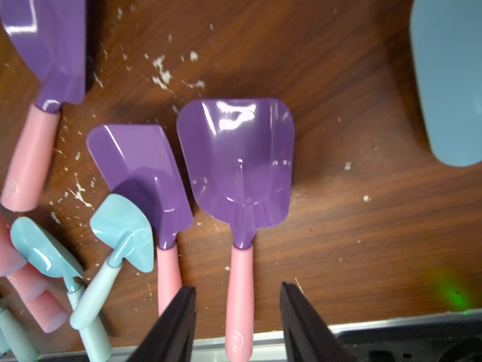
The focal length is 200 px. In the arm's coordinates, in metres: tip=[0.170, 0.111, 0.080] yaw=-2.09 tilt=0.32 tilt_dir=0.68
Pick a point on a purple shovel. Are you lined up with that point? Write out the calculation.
Purple shovel: at (44, 25)
Spot straight below the gripper: (255, 222)
Gap right in the image ≈ -0.148 m
Gap up in the image ≈ 0.125 m
Image right, in the arm's axes = (cos(yaw), sin(yaw)) = (cos(-2.09), sin(-2.09)) = (-0.496, -0.868)
Image up, in the arm's axes = (-sin(yaw), cos(yaw)) = (0.868, -0.496)
Move = gap right × image right + gap up × image up = -0.148 × (-0.496, -0.868) + 0.125 × (0.868, -0.496) = (0.182, 0.066) m
New position = tip + move = (0.170, 0.111) + (0.182, 0.066) = (0.352, 0.177) m
Length of the move = √(0.182² + 0.066²) = 0.194 m
Lined up (within 0.02 m)? 0.194 ≥ 0.02, so no
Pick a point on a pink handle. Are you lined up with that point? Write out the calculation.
Pink handle: at (33, 150)
Spot straight below the gripper: (255, 222)
Gap right in the image ≈ -0.196 m
Gap up in the image ≈ 0.042 m
Image right, in the arm's axes = (cos(yaw), sin(yaw)) = (cos(-2.09), sin(-2.09)) = (-0.496, -0.868)
Image up, in the arm's axes = (-sin(yaw), cos(yaw)) = (0.868, -0.496)
Move = gap right × image right + gap up × image up = -0.196 × (-0.496, -0.868) + 0.042 × (0.868, -0.496) = (0.134, 0.149) m
New position = tip + move = (0.170, 0.111) + (0.134, 0.149) = (0.304, 0.260) m
Length of the move = √(0.134² + 0.149²) = 0.200 m
Lined up (within 0.02 m)? 0.200 ≥ 0.02, so no
